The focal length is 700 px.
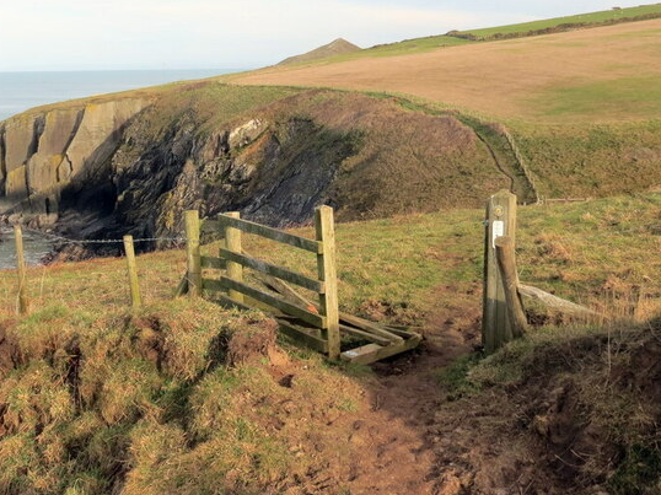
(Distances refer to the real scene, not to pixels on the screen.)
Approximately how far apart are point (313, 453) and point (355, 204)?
26752 millimetres

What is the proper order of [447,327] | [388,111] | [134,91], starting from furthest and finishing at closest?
[134,91] > [388,111] > [447,327]

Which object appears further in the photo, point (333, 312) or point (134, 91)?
point (134, 91)

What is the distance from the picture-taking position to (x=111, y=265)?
2176 cm

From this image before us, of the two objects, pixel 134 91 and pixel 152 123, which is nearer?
pixel 152 123

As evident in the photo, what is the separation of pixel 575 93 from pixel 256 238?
1116 inches

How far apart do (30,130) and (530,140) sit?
46753 mm

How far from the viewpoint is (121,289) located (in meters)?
16.2

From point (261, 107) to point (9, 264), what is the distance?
20.9 metres

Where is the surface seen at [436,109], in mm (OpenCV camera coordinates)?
(6116, -7982, 41059)

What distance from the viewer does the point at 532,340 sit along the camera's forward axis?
8635mm

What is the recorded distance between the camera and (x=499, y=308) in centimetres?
923

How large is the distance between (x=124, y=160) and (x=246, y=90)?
1175cm

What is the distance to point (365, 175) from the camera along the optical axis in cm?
3565

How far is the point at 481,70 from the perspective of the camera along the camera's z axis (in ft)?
185

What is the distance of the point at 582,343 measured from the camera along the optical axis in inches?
307

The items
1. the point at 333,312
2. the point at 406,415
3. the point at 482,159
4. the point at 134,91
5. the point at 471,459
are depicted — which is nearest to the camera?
the point at 471,459

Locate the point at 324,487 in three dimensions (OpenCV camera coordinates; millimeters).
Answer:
(-60, 2252, 6722)

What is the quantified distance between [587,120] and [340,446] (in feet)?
110

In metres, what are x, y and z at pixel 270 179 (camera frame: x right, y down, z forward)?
(-3.67, -4.15, 42.85)

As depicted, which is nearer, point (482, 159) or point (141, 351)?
point (141, 351)

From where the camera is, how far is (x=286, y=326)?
10.1 meters

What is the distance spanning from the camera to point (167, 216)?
46065mm
